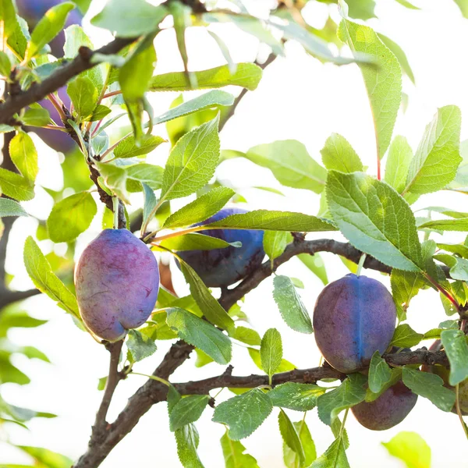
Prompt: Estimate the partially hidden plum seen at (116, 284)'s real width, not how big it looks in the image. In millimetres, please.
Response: about 35 millimetres

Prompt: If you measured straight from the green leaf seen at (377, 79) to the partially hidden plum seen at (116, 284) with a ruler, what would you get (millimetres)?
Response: about 148 millimetres

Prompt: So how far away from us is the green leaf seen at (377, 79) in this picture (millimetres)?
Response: about 398 millimetres

